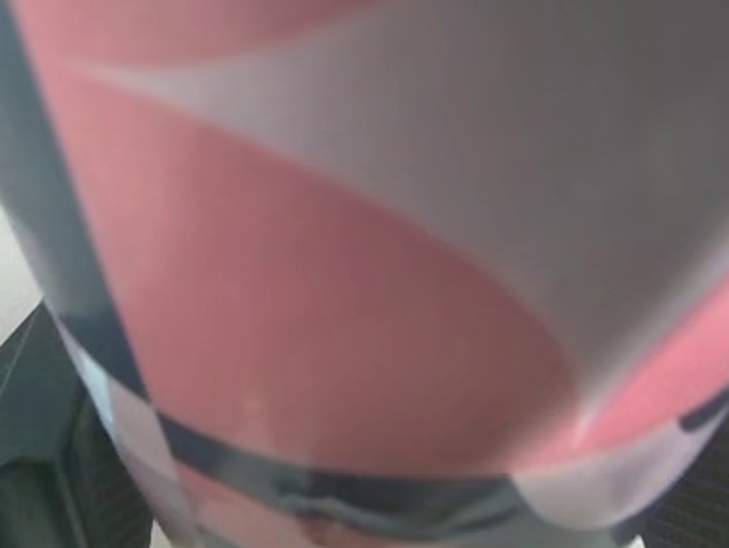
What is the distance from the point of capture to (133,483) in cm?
6.8

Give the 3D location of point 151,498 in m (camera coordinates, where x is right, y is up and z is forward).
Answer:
(-0.019, -0.020, 0.066)

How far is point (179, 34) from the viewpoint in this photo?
0.04 m

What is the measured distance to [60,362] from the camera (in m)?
0.07

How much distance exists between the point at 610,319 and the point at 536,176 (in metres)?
0.01

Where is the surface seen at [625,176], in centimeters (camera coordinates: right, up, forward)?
(1.7, 0.6, 4.8)

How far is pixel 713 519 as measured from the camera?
7.0 centimetres

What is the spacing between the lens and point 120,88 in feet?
0.15

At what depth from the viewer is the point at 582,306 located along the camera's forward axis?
2.13 inches

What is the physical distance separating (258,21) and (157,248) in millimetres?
18

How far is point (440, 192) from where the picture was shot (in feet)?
0.15

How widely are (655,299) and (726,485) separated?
0.92 inches

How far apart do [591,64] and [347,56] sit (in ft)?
0.05

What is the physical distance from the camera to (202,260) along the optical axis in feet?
0.17

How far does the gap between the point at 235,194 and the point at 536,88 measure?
0.065 ft

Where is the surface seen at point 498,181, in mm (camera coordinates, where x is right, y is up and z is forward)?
(8, 6, 46)

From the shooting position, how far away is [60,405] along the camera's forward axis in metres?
0.06
